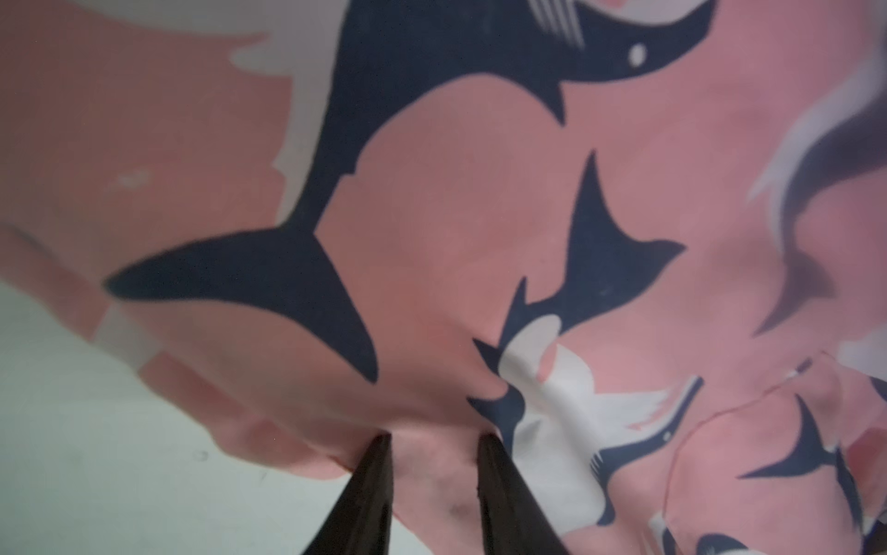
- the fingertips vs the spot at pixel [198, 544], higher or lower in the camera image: higher
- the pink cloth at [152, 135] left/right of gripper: left
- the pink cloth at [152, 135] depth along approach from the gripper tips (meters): 0.008
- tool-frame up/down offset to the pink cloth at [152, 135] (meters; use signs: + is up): 0.083
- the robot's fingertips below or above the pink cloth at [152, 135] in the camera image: below
